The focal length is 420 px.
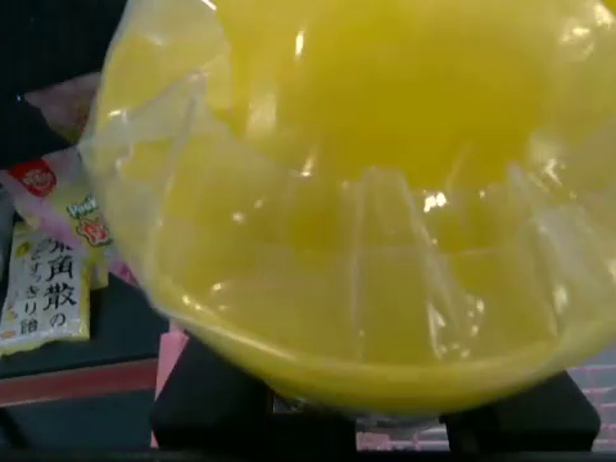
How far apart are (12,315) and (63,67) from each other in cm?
29.9

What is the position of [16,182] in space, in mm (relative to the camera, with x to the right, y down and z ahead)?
(-266, -44, 386)

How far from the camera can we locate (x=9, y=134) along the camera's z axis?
54.9 cm

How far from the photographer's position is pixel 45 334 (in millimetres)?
496

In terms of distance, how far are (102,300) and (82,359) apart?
0.07 m

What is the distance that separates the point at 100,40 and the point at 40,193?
0.16 meters

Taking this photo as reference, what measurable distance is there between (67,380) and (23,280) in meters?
0.14

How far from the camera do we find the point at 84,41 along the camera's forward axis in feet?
1.38

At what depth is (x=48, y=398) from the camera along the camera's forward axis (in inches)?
20.43

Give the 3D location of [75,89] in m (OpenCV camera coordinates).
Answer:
(-0.227, -0.138, 0.413)

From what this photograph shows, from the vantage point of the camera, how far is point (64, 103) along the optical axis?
0.42 meters

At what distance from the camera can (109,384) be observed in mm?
491

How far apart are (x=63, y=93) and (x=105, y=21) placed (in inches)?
3.20

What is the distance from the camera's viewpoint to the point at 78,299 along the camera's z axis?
50.5cm

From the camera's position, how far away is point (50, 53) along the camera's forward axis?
0.44 meters

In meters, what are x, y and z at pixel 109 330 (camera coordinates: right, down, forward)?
(-0.231, 0.116, 0.494)

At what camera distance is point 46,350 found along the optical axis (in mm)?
503

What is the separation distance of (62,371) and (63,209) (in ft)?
0.70
